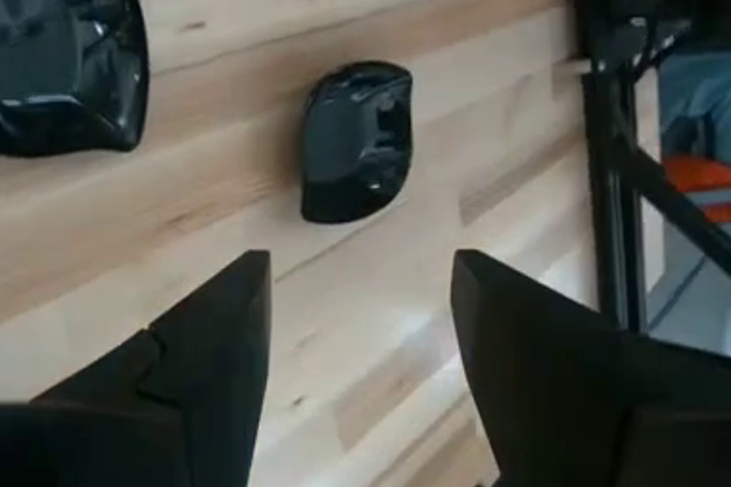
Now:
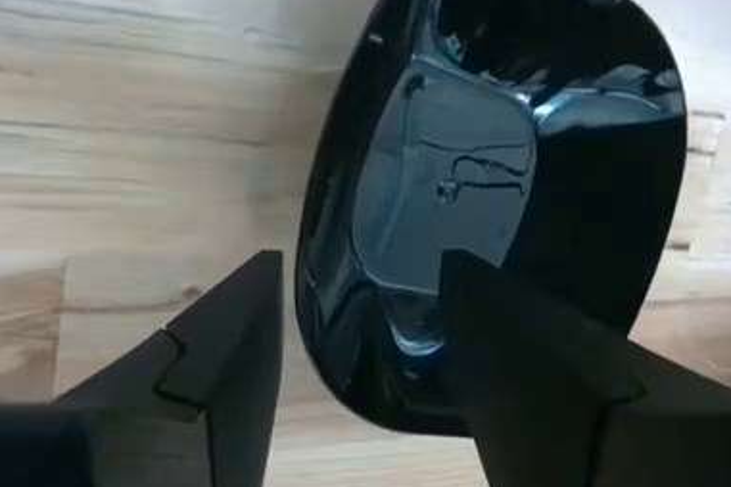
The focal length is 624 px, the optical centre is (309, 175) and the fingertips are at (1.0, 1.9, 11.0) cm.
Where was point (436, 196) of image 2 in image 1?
[7, 40]
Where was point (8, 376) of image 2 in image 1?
out of view
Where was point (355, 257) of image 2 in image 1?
out of view
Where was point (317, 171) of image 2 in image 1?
out of view
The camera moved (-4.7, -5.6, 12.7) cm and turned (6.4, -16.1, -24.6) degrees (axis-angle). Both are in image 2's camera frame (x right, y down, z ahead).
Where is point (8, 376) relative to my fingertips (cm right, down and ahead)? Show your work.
Match in image 1: out of view, so can't triangulate
Depth ≈ 10.9 cm
Right of the camera = (x - centre x) * depth / focal length = (8 - 309) * 10.9 / 624 = -5.3 cm
Down from the camera = (y - centre y) * depth / focal length = (376 - 175) * 10.9 / 624 = 3.5 cm
Offset = (right, down, depth) - fingertips = (-5.3, 3.5, 10.9) - (1.0, 1.9, 11.0) = (-6.3, 1.6, -0.1) cm
Between the fingers? no
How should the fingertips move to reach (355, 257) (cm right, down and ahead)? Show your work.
Match in image 1: out of view, so can't triangulate
Depth ≈ 11.0 cm
Right of the camera = (x - centre x) * depth / focal length = (355 - 309) * 11.0 / 624 = 0.8 cm
Down from the camera = (y - centre y) * depth / focal length = (257 - 175) * 11.0 / 624 = 1.4 cm
Offset = (right, down, depth) - fingertips = (0.8, 1.4, 11.0) - (1.0, 1.9, 11.0) = (-0.2, -0.5, 0.0) cm
Between the fingers? yes
